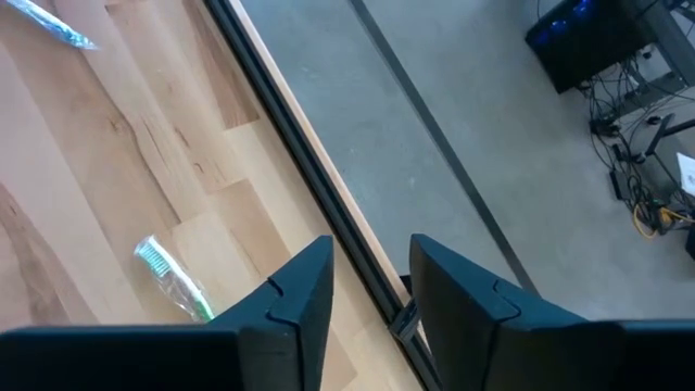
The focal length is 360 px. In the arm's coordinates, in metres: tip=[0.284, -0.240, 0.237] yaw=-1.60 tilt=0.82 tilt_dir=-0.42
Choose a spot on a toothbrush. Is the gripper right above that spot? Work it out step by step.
Toothbrush: at (169, 275)
Where the gripper would land: (252, 307)
Error right in the image ≈ -0.073 m
Error up in the image ≈ 0.023 m
Image right, in the arm's axes = (cos(yaw), sin(yaw)) = (cos(-1.60), sin(-1.60)) = (-0.029, -1.000)
Image up, in the arm's axes = (-sin(yaw), cos(yaw)) = (1.000, -0.029)
Move = error right * image right + error up * image up = -0.073 * (-0.029, -1.000) + 0.023 * (1.000, -0.029) = (0.025, 0.072) m
Goal = tip + move = (0.284, -0.240) + (0.025, 0.072) = (0.309, -0.168) m
Length of the move = sqrt(0.025^2 + 0.072^2) = 0.076 m
Lined up (within 0.02 m)? 0.076 >= 0.02, so no
